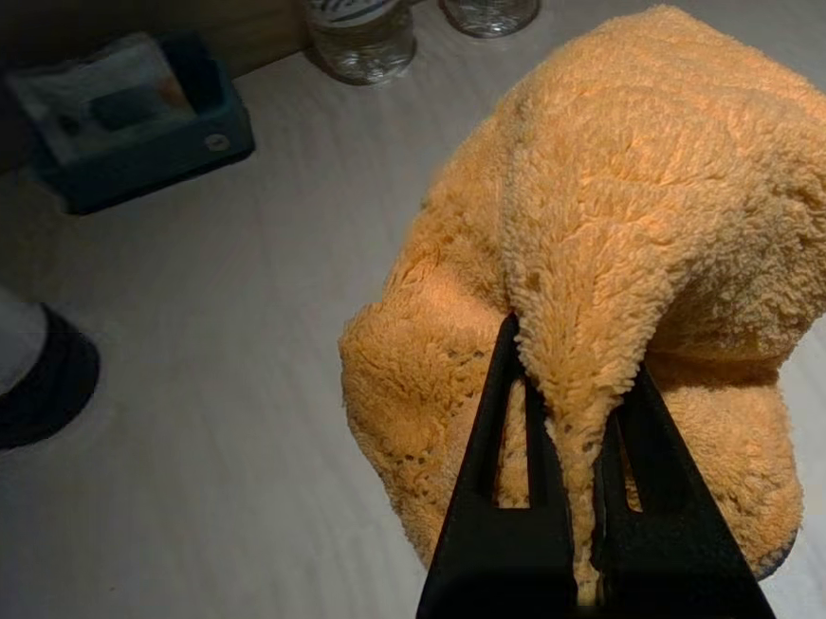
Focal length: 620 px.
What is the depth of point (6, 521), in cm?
28.5
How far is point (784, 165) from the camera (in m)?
0.105
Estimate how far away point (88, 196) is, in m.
0.362
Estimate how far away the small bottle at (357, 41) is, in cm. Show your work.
Real size ≈ 6.3 cm
Endpoints: (314, 41), (414, 41)
Apparent size = 414 - 314 = 100 px
Depth = focal length × real size / apparent size = 620 × 6.3 / 100 = 39.1 cm
